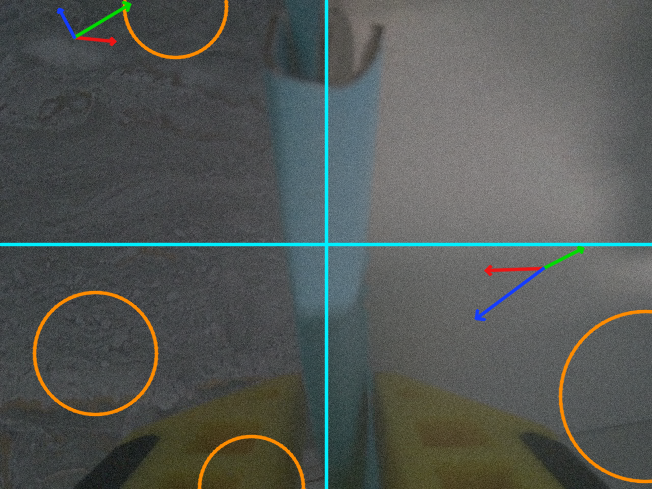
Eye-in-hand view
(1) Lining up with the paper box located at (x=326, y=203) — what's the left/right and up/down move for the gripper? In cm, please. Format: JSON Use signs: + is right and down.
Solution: {"right_cm": -0.2, "down_cm": -5.4}
